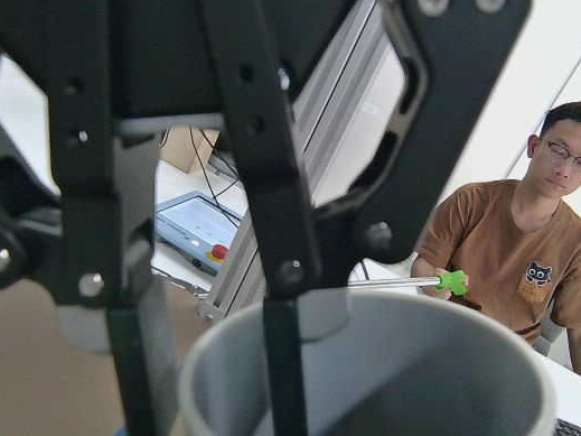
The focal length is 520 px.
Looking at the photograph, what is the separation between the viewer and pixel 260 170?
0.10m

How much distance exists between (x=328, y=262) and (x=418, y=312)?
5.1 cm

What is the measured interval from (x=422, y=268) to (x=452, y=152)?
148.8cm

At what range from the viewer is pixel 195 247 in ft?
3.06

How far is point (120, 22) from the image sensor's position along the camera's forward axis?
97mm

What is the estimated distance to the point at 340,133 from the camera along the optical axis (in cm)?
53.4

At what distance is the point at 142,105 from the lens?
102 mm

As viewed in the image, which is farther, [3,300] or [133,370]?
[3,300]

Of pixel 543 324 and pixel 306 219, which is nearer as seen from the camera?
pixel 306 219

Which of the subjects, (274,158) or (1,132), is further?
(1,132)

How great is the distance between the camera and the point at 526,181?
1.46m

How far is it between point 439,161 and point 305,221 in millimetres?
29

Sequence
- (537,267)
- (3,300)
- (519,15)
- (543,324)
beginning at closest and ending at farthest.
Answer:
(519,15), (3,300), (537,267), (543,324)

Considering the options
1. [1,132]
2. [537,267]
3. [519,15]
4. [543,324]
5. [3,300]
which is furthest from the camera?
[543,324]

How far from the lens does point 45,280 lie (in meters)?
0.11

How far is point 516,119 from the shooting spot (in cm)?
225.4

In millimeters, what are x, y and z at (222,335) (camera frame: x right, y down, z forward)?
(-18, 31, 136)

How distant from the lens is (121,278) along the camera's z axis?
0.11m

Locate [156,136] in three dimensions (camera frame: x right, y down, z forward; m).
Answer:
(-0.033, -0.020, 0.128)

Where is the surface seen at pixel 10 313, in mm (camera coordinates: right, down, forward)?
(-274, 93, 520)

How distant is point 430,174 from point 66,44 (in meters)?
0.07

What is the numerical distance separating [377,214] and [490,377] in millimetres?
62

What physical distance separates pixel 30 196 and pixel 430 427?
0.12m
